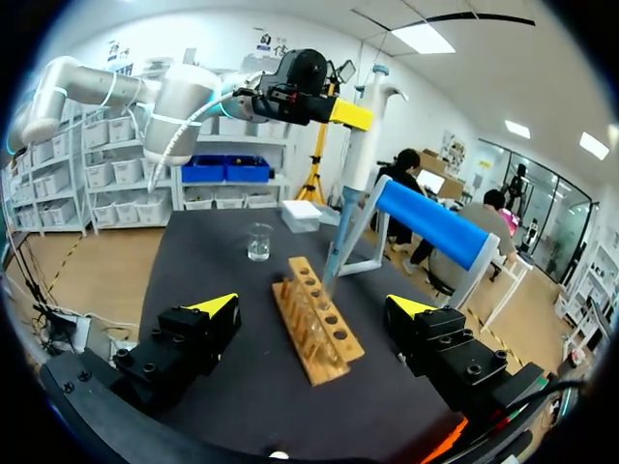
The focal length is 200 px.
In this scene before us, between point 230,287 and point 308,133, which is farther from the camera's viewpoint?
point 308,133

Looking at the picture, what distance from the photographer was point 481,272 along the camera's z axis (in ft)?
0.760

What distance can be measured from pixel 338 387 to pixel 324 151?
2610mm

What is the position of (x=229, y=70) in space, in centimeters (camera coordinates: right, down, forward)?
(-76.1, -141.1, 133.2)

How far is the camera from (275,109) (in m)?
0.233

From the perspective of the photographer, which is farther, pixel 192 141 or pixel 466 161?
pixel 466 161

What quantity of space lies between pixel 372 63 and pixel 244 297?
3.211 m

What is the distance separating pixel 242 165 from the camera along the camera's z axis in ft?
6.215

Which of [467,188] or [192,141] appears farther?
[467,188]

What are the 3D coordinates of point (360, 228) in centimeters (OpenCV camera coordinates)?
(11.0, 0.6, 47.7)

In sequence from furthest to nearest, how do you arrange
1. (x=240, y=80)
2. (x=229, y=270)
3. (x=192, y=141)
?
(x=229, y=270) > (x=192, y=141) > (x=240, y=80)

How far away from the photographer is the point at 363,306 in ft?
1.439

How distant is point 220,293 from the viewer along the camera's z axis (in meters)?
0.394

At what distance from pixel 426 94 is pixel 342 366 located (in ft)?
13.411

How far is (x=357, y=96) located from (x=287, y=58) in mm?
2739

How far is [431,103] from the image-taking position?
9.391 feet

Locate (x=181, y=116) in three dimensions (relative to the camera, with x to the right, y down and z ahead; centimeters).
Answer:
(-20.1, -16.7, 22.9)

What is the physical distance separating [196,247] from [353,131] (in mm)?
514

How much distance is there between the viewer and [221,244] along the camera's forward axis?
556mm

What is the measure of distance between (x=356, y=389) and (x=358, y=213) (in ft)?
8.416

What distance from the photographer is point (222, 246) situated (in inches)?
21.37

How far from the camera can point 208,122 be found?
1501 millimetres

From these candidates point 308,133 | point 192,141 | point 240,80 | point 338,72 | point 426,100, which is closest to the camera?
point 240,80
